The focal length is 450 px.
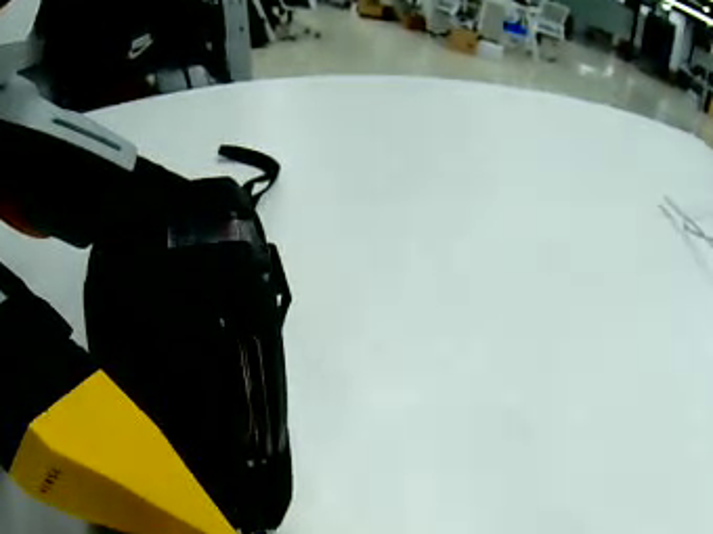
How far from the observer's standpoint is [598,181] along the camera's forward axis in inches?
12.49

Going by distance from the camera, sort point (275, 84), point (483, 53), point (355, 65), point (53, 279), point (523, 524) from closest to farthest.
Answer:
point (523, 524)
point (53, 279)
point (275, 84)
point (355, 65)
point (483, 53)

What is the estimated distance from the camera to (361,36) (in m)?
3.47

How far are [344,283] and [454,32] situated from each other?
3.97 metres

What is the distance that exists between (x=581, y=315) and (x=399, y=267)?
97 mm

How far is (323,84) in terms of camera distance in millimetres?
460

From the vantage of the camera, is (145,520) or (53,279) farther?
(53,279)

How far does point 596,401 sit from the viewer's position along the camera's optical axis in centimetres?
16.7

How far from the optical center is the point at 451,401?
0.522ft

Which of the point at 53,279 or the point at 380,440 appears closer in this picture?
the point at 380,440

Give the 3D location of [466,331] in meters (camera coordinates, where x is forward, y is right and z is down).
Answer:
(0.185, 0.048, 0.026)

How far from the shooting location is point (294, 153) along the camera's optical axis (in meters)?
0.30

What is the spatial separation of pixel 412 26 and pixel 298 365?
14.644 feet

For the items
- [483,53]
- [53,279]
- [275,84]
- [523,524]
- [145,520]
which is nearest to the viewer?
[145,520]

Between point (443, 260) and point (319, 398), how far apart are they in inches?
3.84

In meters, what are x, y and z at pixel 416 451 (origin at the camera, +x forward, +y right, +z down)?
(0.143, 0.023, 0.062)

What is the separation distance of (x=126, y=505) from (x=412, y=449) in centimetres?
10.0

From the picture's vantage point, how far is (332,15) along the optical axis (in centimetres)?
408.3

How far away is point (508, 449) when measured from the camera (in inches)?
5.77

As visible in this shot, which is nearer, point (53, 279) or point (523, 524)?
point (523, 524)

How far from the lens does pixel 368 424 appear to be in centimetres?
14.9

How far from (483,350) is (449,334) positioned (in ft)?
0.05

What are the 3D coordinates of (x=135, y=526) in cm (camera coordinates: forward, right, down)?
(7.0, -4.3, 5.3)
